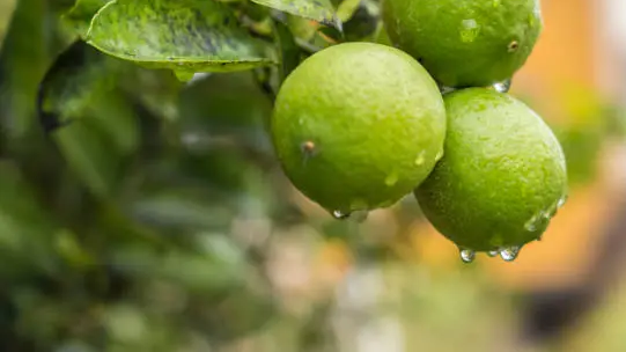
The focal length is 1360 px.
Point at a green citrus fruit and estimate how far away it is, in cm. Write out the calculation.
Position in the image: (358, 126)
Edge pixels: (284, 163), (436, 87)
Size in the image = √((436 - 284)² + (163 - 87)²) = 170 px
True size ≈ 4.7 cm
Depth = focal length × true size / size in the image = 1360 × 4.7 / 170 = 37.6 cm
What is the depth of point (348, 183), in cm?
37.2
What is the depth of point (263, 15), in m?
0.427
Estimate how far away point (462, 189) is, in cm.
38.9
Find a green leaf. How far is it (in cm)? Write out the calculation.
Position in the image: (175, 34)
Edge pixels: (91, 22), (265, 48)
Size in the image = √((265 - 91)² + (48 - 22)²) = 176 px
True size ≈ 5.1 cm
Depth = focal length × true size / size in the image = 1360 × 5.1 / 176 = 39.4 cm
